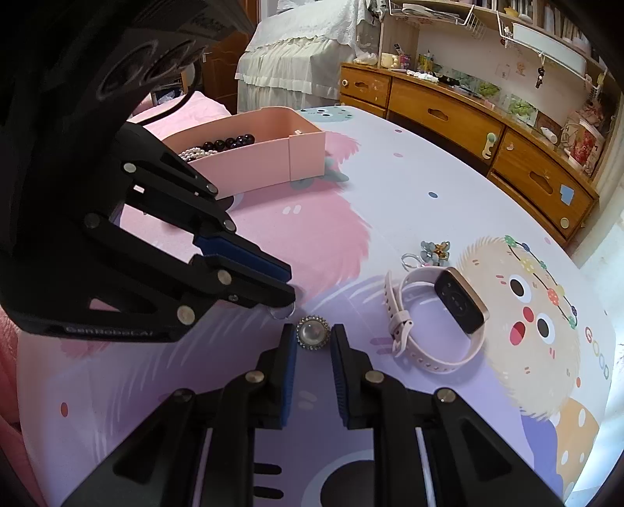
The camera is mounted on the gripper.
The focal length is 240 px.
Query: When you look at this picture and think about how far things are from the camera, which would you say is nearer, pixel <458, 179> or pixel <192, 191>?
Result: Pixel <192, 191>.
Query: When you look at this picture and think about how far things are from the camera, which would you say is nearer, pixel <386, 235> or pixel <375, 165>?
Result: Pixel <386, 235>.
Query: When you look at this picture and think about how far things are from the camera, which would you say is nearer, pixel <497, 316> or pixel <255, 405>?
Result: Pixel <255, 405>.
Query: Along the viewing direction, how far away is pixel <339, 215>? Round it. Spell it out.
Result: Twenty centimetres.
